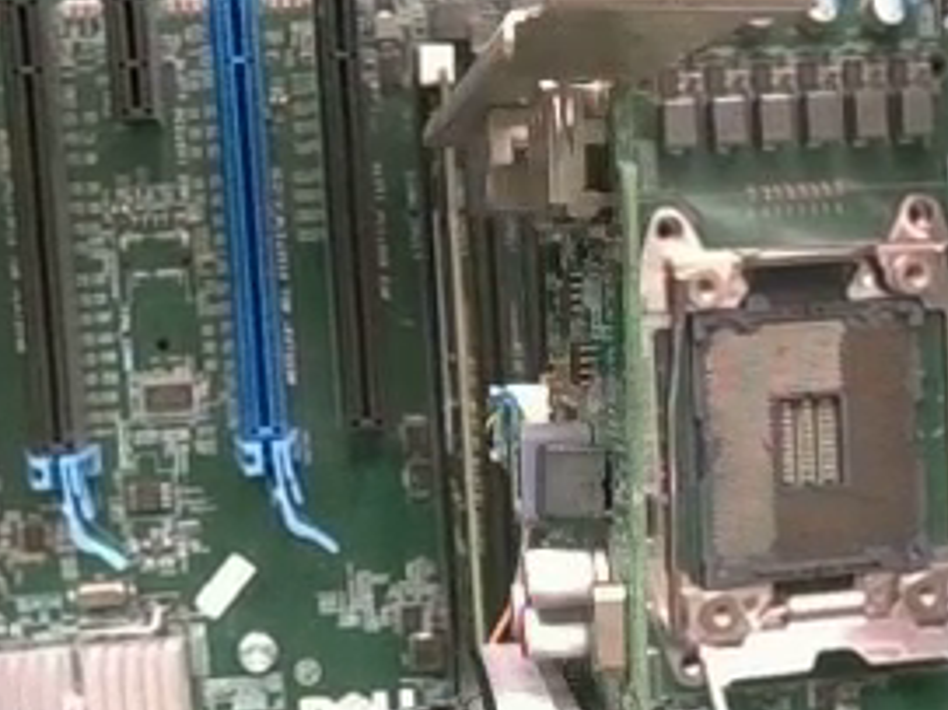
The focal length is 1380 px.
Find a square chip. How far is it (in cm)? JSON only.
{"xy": [806, 480], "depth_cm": 29.7}
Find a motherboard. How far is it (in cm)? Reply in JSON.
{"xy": [183, 403], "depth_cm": 28.1}
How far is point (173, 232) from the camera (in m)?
0.280
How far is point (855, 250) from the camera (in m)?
0.295
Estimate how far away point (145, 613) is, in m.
0.282
